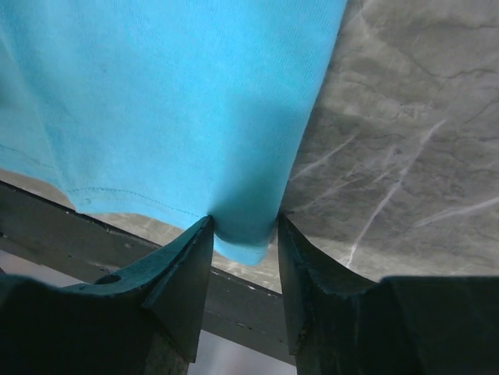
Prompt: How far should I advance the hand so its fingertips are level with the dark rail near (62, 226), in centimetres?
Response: 3.9 cm

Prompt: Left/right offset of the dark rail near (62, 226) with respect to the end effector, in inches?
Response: left: 5.5 in

